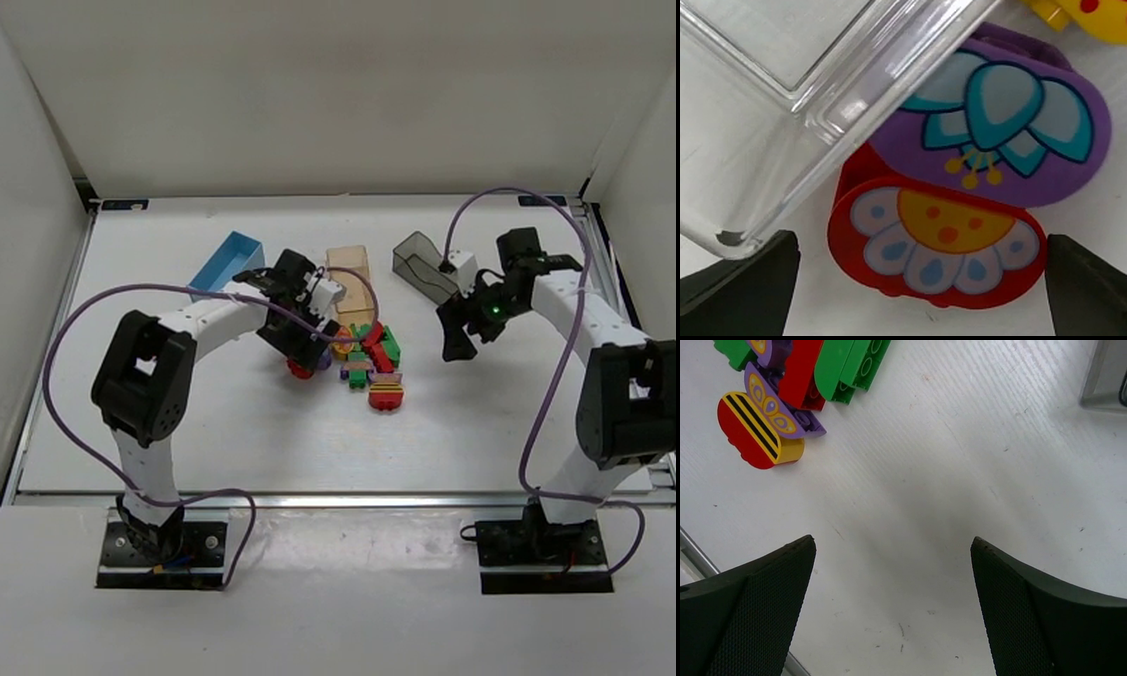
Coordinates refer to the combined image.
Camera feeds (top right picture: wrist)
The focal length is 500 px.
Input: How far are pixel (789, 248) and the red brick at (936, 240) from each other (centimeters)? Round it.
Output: I'd say 4 centimeters.
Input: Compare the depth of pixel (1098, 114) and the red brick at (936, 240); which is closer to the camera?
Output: Pixel (1098, 114), I think.
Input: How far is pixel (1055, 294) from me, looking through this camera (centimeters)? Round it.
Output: I'd say 13 centimeters.
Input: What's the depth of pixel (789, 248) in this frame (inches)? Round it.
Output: Pixel (789, 248) sits about 6 inches away.
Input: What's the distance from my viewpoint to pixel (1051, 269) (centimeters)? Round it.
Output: 13 centimeters, roughly.
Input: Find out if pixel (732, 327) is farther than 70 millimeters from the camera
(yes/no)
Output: yes
